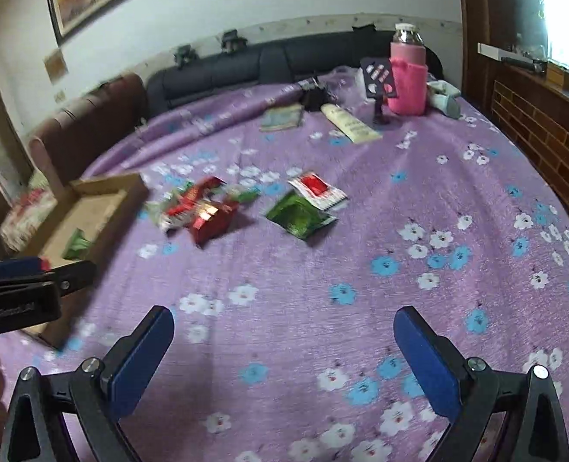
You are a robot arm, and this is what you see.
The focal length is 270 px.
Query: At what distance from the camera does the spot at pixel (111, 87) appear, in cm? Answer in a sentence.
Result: The z-distance from the camera to the spot at pixel (111, 87) is 127.5 cm.
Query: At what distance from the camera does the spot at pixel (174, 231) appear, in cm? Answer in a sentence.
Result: The z-distance from the camera to the spot at pixel (174, 231) is 31.5 cm.
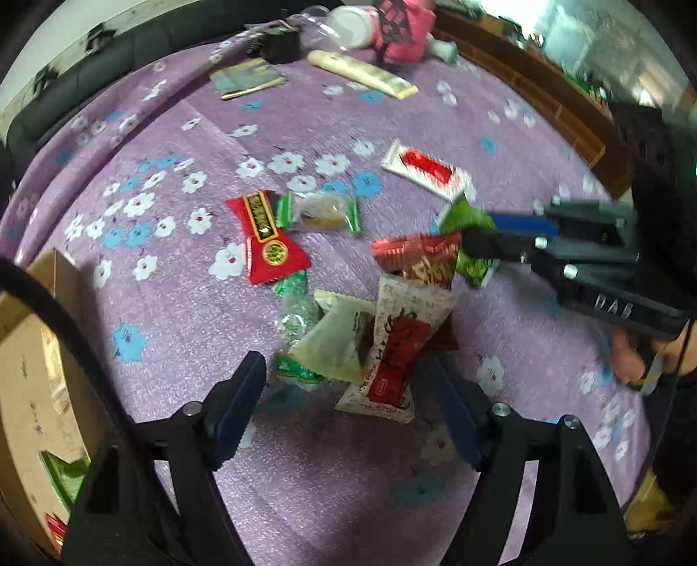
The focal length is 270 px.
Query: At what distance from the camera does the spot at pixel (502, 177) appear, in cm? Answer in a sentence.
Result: The z-distance from the camera to the spot at pixel (502, 177) is 21.1 cm.
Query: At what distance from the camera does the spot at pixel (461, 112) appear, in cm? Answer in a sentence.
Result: The z-distance from the camera to the spot at pixel (461, 112) is 25.0 cm.
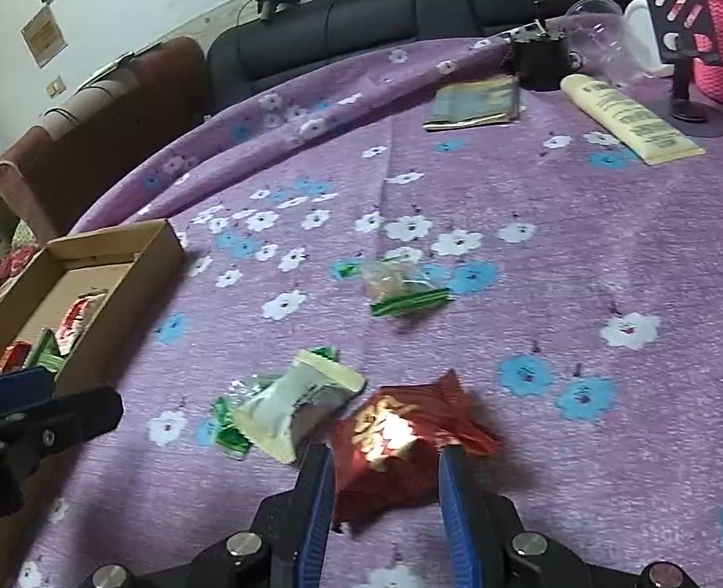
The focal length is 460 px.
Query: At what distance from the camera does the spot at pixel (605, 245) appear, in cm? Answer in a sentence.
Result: The z-distance from the camera to the spot at pixel (605, 245) is 21.5 cm.
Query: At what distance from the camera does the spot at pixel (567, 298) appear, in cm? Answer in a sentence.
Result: The z-distance from the camera to the spot at pixel (567, 298) is 20.0 cm.
